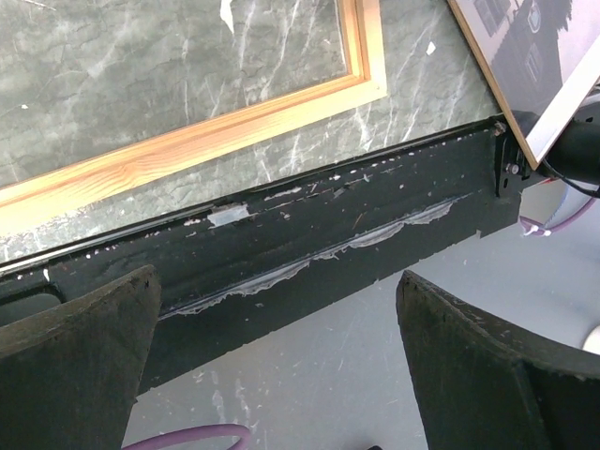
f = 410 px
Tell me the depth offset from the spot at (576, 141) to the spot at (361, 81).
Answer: -4.5 inches, approximately.
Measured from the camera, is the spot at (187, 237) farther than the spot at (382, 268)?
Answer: Nope
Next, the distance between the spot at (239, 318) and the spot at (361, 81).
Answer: 8.2 inches or so.
